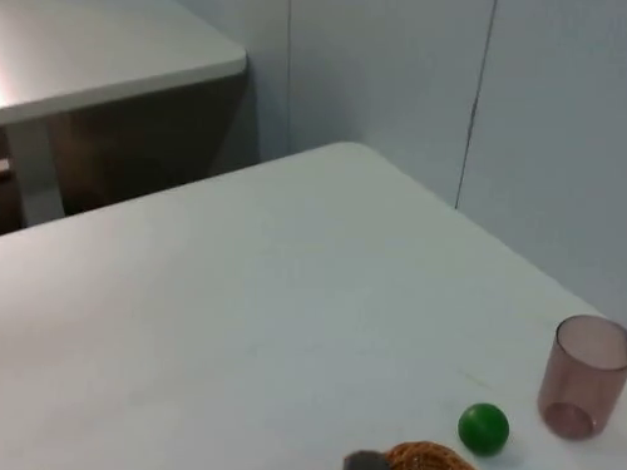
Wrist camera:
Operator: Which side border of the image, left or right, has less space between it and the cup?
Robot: Right
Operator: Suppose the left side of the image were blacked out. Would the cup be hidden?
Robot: No
